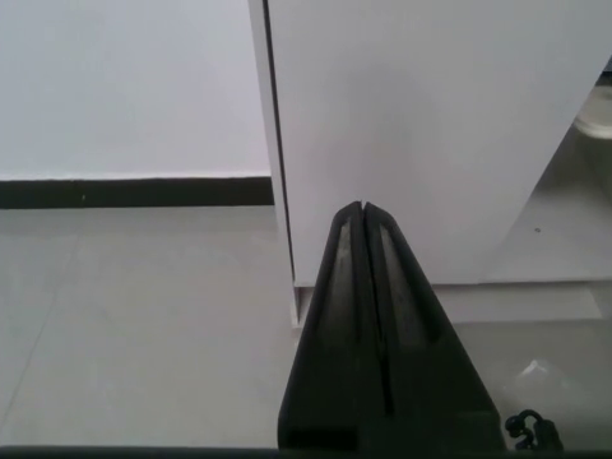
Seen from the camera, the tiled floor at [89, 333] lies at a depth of 60.1 centimeters.
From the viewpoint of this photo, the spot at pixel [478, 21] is 24.9 centimeters away.
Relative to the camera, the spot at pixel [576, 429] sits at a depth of 51.6 centimeters.
